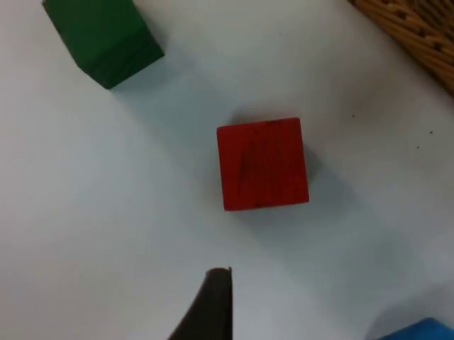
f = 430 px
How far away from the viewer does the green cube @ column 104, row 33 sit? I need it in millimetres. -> about 258 millimetres
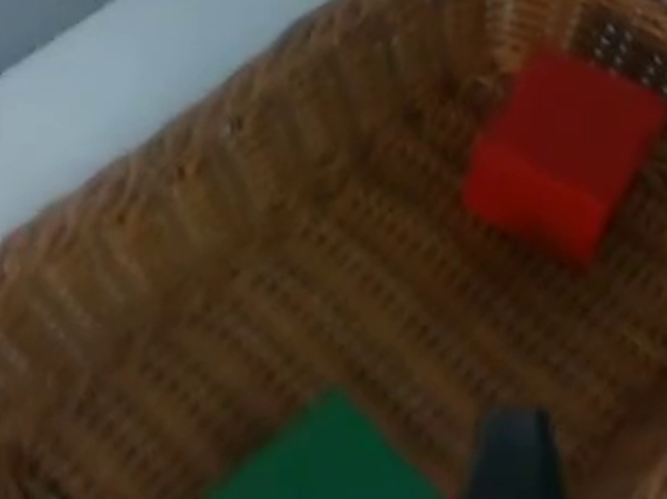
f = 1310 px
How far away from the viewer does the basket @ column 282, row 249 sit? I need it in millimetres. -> about 458 millimetres
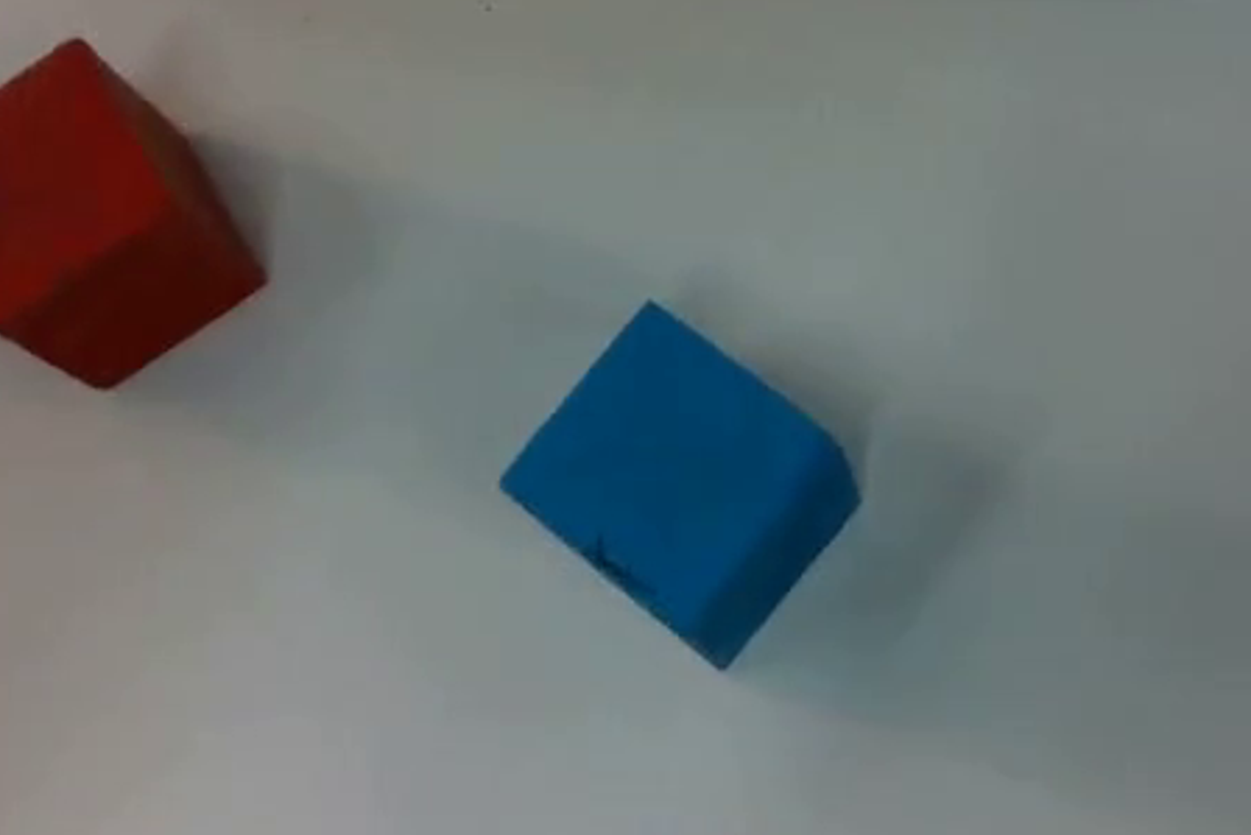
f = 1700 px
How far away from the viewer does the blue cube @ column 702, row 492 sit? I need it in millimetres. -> about 330 millimetres
